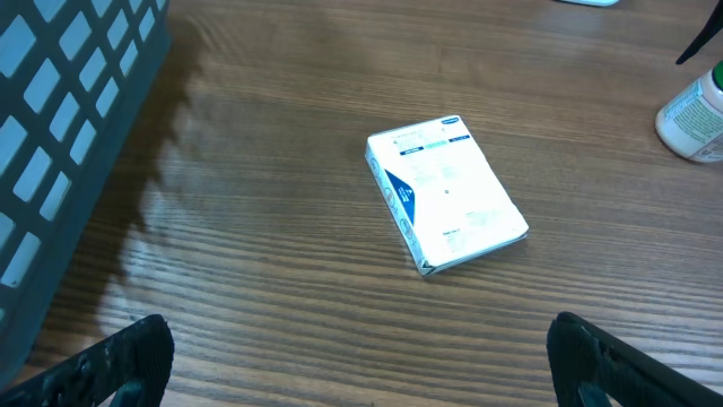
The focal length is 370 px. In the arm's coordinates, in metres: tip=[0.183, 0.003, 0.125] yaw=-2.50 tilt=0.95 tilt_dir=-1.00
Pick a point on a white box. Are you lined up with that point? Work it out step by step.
White box: pixel (458, 216)
Going straight down, the gripper lands at: (336, 371)
Gap right in the image: about 0.077 m
Gap up in the image: about 0.096 m
Image right, in the arm's axes = (cos(yaw), sin(yaw)) = (cos(-2.50), sin(-2.50)) = (-0.801, -0.598)
Image up, in the arm's axes = (-sin(yaw), cos(yaw)) = (0.598, -0.801)
Move = gap right * image right + gap up * image up = 0.077 * (-0.801, -0.598) + 0.096 * (0.598, -0.801) = (-0.004, -0.123) m
Target = tip + move = (0.183, 0.003) + (-0.004, -0.123) = (0.179, -0.120) m
Length of the move = sqrt((-0.004)^2 + (-0.123)^2) = 0.123 m
Lined up (within 0.02 m)? 0.123 >= 0.02, so no
